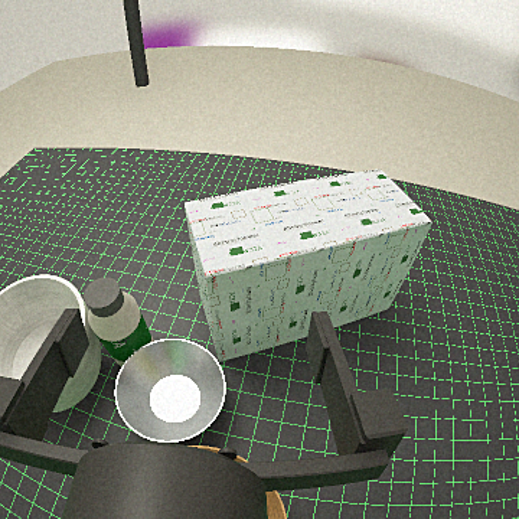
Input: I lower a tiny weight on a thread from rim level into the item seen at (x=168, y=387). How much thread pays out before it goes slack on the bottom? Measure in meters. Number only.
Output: 0.027
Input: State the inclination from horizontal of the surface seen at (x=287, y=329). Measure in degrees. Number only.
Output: 90
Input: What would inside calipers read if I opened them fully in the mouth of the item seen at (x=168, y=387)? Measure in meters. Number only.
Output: 0.088
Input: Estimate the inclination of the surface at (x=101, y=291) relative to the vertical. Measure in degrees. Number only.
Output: 90
